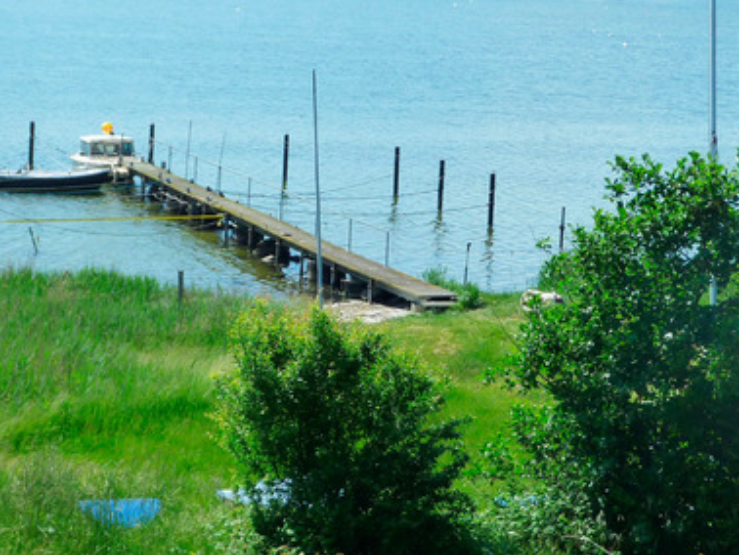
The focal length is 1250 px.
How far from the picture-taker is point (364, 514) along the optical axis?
43.7 feet

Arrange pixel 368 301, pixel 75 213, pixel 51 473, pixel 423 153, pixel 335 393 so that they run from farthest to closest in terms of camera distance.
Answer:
1. pixel 423 153
2. pixel 75 213
3. pixel 368 301
4. pixel 51 473
5. pixel 335 393

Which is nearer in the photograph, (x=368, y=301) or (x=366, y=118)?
(x=368, y=301)

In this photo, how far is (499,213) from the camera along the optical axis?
52.5 meters

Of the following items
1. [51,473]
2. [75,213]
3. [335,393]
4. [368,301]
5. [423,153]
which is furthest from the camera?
[423,153]

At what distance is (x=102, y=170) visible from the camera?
55.0 metres

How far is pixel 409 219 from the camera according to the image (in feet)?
169

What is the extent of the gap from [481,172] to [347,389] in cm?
4867

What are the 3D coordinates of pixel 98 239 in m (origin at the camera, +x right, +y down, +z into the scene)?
(-9.90, -1.42, 46.28)

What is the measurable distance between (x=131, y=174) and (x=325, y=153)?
42.0 ft

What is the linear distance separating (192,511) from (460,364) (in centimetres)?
1066

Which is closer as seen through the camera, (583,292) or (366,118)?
(583,292)

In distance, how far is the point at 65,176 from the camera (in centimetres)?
5374

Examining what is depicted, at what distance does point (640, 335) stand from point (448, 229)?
36404mm

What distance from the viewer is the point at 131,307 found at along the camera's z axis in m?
29.4

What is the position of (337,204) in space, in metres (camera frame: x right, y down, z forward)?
(-1.38, -3.15, 53.61)

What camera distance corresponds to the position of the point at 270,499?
541 inches

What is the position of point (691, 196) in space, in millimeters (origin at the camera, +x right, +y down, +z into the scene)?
(3666, -921, 14042)

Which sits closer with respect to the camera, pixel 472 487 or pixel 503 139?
pixel 472 487

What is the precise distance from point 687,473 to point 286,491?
440 cm

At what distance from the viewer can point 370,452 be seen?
537 inches

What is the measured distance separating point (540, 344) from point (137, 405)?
9.33 m

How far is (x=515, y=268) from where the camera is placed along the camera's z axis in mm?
44276
